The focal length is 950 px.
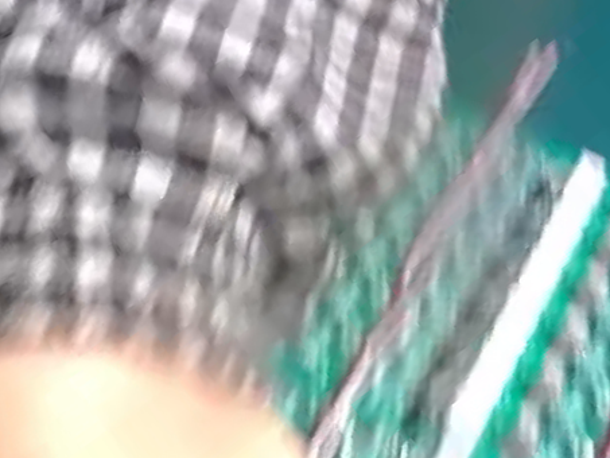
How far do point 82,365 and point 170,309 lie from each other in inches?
0.72

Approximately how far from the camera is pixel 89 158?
0.559 feet

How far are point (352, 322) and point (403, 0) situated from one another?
86 mm

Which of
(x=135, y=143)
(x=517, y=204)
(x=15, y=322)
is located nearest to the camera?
(x=15, y=322)

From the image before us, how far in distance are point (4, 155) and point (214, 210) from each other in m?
0.04

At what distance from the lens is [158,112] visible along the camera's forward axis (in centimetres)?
16.9

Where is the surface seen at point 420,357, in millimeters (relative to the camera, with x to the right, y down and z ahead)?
(30, 33, 247)

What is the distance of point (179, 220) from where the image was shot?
16.9 cm

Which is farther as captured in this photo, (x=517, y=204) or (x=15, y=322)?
(x=517, y=204)

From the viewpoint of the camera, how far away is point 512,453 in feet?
0.75

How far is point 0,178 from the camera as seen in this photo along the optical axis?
168 mm

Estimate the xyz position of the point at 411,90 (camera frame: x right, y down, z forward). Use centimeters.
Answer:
(2.6, -3.4, 23.4)

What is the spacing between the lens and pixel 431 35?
0.25 m

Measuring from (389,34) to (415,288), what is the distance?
0.07 meters

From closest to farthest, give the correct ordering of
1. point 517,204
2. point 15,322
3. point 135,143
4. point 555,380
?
point 15,322 → point 135,143 → point 555,380 → point 517,204

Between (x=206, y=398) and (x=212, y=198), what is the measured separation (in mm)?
36

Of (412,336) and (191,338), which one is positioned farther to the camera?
(412,336)

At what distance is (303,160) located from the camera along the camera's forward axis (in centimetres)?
19.4

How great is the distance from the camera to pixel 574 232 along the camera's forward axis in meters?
0.27

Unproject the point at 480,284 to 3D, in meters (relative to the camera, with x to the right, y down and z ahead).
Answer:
(0.047, 0.015, 0.256)

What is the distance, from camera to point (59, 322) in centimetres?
15.0

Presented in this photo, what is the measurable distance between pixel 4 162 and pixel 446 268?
13.2 centimetres
